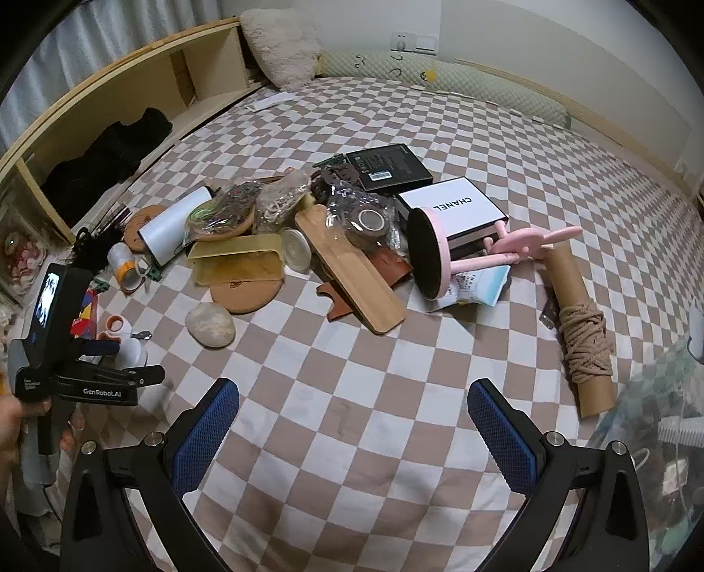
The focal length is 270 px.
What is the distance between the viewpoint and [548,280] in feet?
0.963

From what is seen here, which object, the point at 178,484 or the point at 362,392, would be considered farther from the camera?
the point at 362,392

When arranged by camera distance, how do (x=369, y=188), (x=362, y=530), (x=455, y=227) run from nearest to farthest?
(x=362, y=530) → (x=455, y=227) → (x=369, y=188)

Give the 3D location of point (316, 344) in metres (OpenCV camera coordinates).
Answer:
(-0.040, 0.043, 0.276)

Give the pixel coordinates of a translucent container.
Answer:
[660, 418]

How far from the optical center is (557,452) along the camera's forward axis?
0.056 metres

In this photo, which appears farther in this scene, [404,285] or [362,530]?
[404,285]

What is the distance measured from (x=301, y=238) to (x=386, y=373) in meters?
0.174

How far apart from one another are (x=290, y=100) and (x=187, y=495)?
0.861 m

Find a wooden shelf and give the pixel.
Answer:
(132, 101)

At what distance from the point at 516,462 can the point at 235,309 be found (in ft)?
0.984

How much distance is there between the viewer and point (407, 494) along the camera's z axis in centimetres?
18.9

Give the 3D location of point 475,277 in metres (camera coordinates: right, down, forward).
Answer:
(0.118, -0.025, 0.248)

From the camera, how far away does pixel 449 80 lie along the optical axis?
616 mm

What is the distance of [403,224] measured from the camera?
302 millimetres

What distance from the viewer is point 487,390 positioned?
9.5 cm

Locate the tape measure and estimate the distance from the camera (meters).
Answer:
[132, 352], 0.242 meters

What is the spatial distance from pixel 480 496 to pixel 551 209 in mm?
445

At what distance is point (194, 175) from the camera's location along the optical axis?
1.396ft

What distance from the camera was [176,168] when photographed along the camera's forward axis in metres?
0.441
